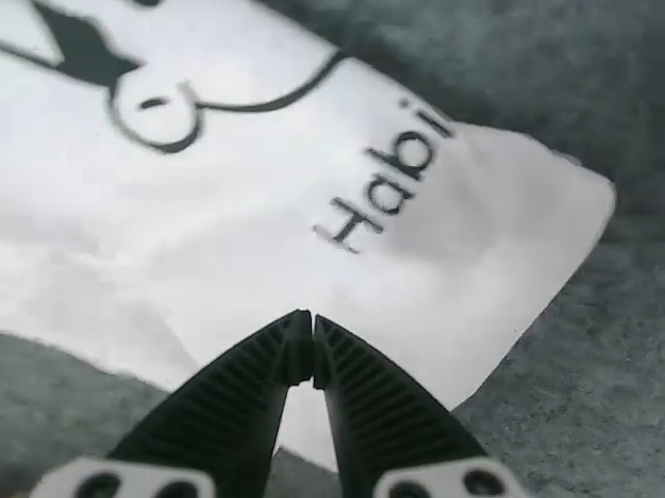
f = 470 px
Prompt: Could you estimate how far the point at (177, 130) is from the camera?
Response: 5.9 in.

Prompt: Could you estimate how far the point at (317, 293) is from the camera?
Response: 7.0 in.

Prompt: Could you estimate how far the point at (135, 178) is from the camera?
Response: 6.3 in.

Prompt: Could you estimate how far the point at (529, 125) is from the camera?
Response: 5.7 in.

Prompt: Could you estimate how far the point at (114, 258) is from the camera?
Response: 6.9 in.

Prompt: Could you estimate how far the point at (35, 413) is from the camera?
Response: 8.7 in.

